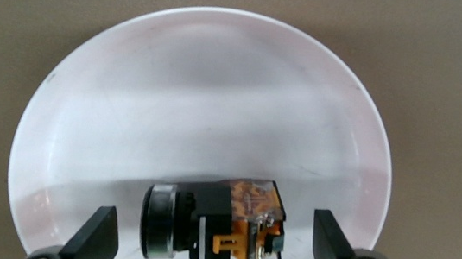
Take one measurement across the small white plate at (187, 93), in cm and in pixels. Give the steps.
Actual span ≈ 17.7 cm
Edges: (11, 154), (389, 154)
Span in the image = 389 - 11 = 378 px
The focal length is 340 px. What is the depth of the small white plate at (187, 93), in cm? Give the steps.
Depth = focal length * actual span / span in the image = 340 * 17.7 / 378 = 15.9 cm
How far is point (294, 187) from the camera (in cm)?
18.6
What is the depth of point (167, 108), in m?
0.168
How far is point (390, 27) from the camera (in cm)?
16.8
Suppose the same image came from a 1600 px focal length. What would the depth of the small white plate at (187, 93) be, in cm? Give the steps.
Depth = focal length * actual span / span in the image = 1600 * 17.7 / 378 = 74.9 cm
